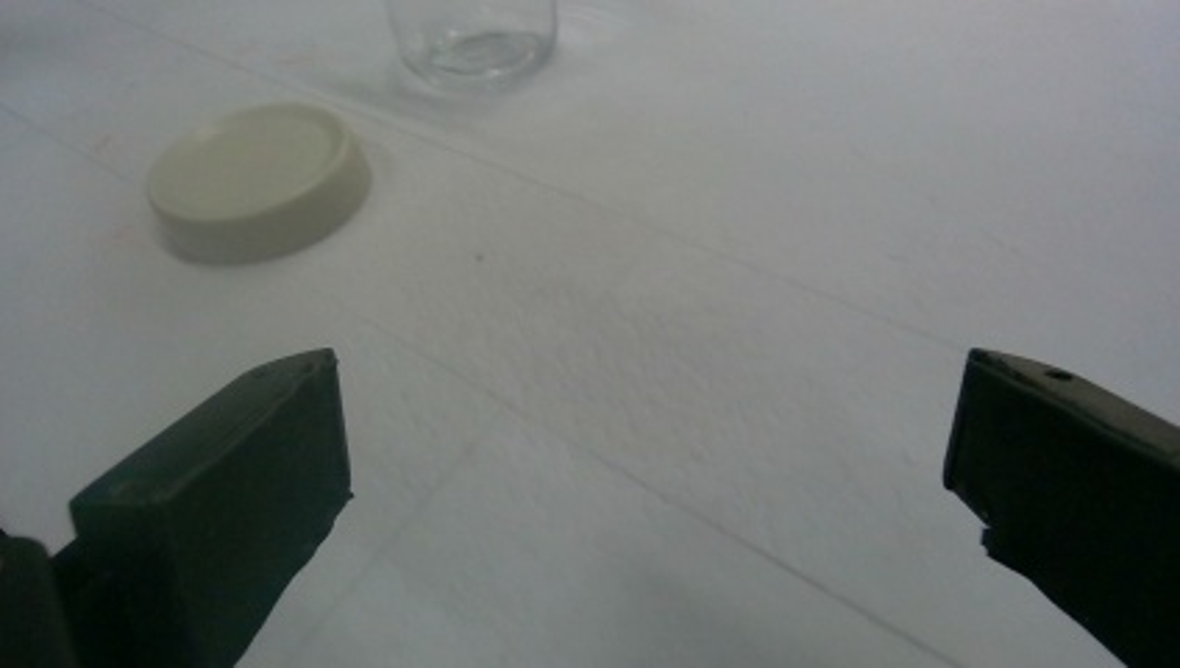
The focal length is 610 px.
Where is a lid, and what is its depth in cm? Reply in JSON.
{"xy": [260, 176], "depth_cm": 24.0}
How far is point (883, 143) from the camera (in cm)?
25.9
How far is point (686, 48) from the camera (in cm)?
32.0
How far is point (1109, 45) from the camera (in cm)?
29.9
